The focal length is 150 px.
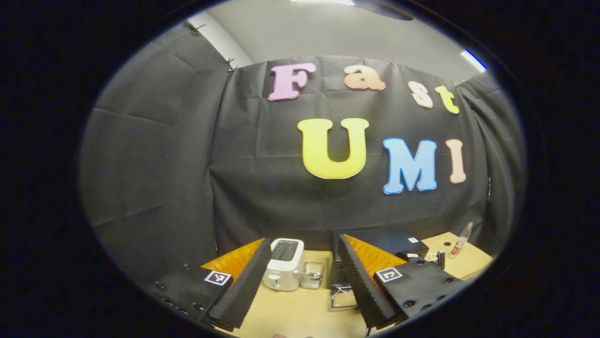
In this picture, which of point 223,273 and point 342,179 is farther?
point 342,179

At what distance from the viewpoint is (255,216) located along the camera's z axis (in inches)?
29.07

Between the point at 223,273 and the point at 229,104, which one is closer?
the point at 223,273

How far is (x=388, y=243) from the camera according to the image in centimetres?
40.3

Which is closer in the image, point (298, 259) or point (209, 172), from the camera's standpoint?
point (298, 259)

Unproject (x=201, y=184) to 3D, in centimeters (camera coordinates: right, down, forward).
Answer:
(-47.1, 6.5, 60.4)

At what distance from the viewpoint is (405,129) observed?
2.088ft

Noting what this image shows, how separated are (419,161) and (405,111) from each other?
0.330 meters

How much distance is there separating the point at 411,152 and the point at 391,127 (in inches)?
7.33

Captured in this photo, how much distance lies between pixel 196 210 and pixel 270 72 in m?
1.009

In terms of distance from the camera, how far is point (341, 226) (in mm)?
667

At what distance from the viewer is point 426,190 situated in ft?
1.921

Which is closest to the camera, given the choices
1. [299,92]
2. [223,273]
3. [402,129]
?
[223,273]

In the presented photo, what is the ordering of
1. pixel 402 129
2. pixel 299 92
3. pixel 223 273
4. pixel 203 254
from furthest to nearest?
pixel 299 92 > pixel 402 129 > pixel 203 254 > pixel 223 273

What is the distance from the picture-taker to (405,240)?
39.3 centimetres

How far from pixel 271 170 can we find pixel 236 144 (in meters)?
0.252

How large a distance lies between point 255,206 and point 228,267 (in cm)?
68.1

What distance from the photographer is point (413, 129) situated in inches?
24.65

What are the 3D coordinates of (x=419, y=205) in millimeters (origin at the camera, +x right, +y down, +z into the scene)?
(635, 199, 591)

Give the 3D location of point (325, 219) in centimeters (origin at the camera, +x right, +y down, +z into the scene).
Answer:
(12.1, 25.9, 67.9)

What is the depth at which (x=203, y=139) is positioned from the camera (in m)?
0.621

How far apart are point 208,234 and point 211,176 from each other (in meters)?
0.349

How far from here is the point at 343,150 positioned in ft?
2.293
